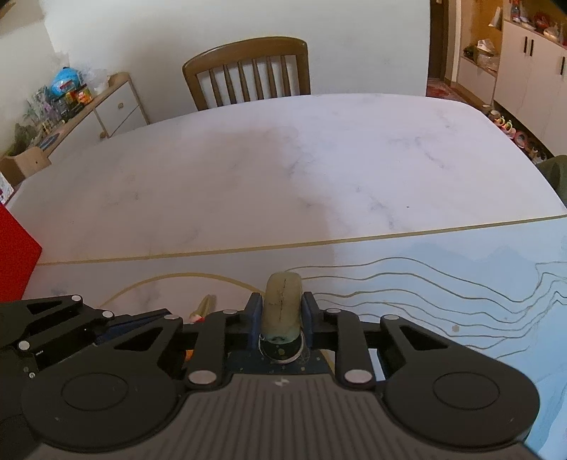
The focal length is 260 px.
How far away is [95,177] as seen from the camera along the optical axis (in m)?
0.36

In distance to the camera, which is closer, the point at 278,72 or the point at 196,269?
the point at 196,269

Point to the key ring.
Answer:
[282,356]

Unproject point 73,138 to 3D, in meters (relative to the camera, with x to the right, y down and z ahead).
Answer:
(-0.640, -0.300, 0.595)

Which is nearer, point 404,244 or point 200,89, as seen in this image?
point 404,244

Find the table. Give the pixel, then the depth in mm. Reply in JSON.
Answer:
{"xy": [319, 169], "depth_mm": 266}

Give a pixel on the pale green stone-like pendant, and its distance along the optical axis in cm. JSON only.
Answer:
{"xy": [282, 304], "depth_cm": 13.6}

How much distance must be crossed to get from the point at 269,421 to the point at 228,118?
40.5cm

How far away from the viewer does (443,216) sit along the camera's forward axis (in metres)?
0.21

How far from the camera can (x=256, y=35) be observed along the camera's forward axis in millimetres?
799

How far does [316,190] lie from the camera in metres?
0.25

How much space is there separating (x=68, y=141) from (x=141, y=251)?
0.68m

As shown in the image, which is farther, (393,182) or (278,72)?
(278,72)

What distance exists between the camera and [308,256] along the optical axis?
20.4 cm

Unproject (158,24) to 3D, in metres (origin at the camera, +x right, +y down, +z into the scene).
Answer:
(-0.477, -0.831, 0.710)

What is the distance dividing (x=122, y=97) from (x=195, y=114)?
2.437 ft

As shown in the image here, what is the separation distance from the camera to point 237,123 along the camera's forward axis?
360 millimetres

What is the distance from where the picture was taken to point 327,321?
0.326ft

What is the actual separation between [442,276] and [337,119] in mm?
245

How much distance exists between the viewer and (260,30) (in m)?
0.78
